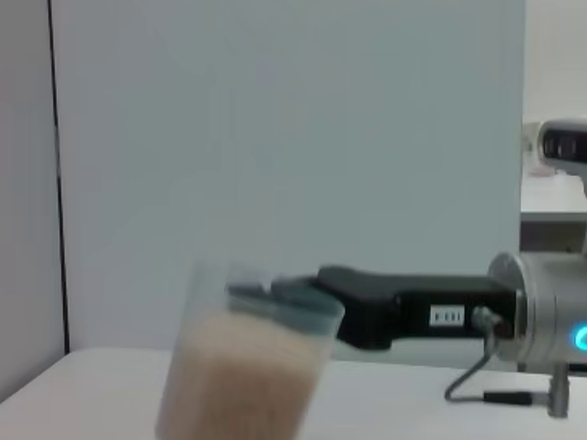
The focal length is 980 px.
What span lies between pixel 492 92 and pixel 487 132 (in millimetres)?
33

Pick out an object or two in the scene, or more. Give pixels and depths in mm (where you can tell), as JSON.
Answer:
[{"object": "cup", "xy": [245, 386]}, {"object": "pale partition", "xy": [276, 23], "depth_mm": 797}]

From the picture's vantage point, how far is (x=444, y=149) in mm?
795

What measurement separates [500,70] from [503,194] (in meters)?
0.10

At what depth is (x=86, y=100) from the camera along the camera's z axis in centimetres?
84.4

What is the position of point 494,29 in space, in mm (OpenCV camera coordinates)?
(158, -150, 766)

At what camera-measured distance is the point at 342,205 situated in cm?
82.2

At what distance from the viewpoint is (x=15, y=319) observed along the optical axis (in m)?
0.80

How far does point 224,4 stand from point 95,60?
0.12 metres

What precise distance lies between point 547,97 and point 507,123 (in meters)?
1.66

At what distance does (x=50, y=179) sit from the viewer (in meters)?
0.85

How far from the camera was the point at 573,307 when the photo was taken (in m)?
0.54

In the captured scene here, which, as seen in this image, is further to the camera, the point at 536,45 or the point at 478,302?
the point at 536,45

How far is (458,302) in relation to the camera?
0.54 meters

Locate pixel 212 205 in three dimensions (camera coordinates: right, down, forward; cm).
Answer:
(-7.0, -1.3, 84.5)

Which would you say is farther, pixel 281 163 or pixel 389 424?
pixel 281 163

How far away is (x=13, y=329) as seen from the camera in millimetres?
801

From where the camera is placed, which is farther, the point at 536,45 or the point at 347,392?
the point at 536,45
